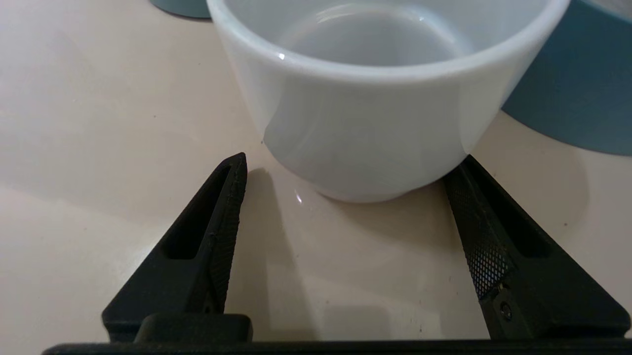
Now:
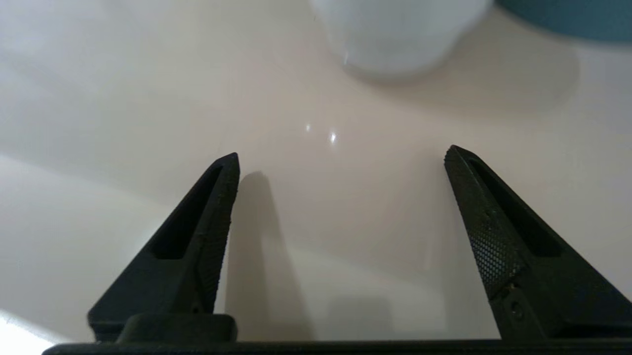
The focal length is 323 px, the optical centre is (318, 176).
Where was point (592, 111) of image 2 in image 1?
out of view
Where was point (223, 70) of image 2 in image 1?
[137, 153]
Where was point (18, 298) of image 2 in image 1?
out of view
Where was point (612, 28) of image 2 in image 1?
out of view
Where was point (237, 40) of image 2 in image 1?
[160, 105]
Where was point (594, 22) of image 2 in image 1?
out of view
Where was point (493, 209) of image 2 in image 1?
on the gripper
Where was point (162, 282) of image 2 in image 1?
on the gripper
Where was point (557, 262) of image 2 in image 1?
on the gripper
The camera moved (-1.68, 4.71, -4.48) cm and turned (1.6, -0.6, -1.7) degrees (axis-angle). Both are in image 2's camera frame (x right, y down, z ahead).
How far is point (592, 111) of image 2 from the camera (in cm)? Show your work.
Match in image 1: out of view, so can't triangulate
Depth by eye ≈ 13.3 cm
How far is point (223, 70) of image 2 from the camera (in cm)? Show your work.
Match in image 1: (137, 153)
Lens distortion: small
With the camera's turn undone = (137, 153) rotated by (-1.6, 0.6, 1.7) degrees = (142, 157)
Disparity in y = 157 - 70 = 87 px
Pixels from centre = 157 - 176 = -19 px
Depth = (focal length * move down - pixels from centre * move ahead) / disparity = (323 * 4.71 - (-19) * (-4.48)) / 87 = (1521.33 - 85.12) / 87 = 1436.21 / 87 = 16.5 cm
